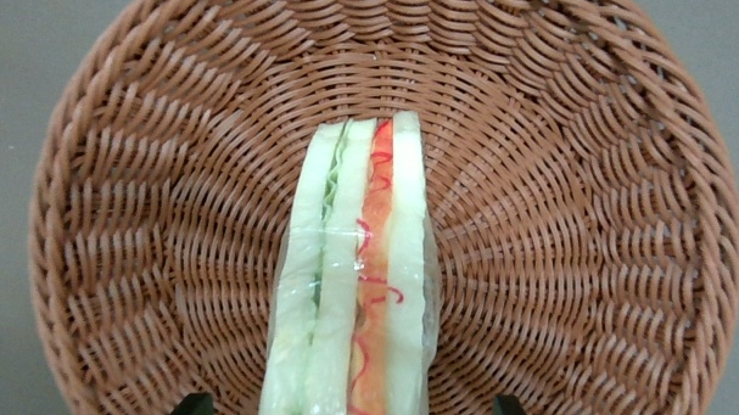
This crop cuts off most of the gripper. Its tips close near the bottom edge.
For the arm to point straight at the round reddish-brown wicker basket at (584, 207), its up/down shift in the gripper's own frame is 62 millimeters up.
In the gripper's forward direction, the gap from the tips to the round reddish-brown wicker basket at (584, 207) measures 75 millimeters.
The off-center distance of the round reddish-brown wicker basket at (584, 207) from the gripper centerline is 106 millimeters right.
